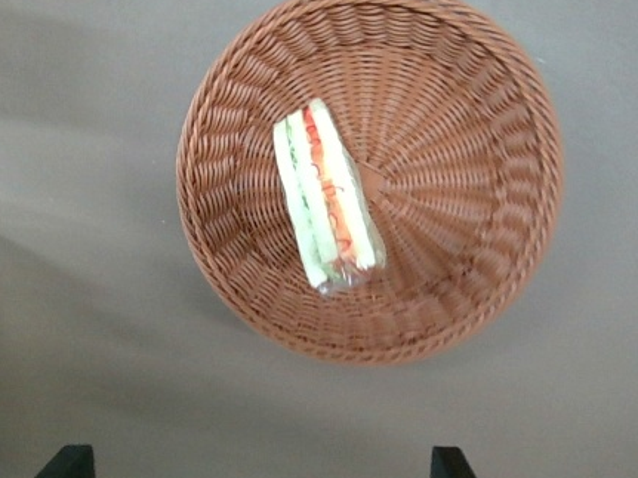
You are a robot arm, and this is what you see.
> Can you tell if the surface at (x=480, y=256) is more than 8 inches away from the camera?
yes
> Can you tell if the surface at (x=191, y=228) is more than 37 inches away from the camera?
no
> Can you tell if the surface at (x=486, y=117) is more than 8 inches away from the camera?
yes
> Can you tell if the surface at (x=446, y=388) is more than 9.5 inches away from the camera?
yes
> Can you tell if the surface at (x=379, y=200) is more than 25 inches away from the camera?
no
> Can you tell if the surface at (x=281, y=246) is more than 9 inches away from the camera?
yes
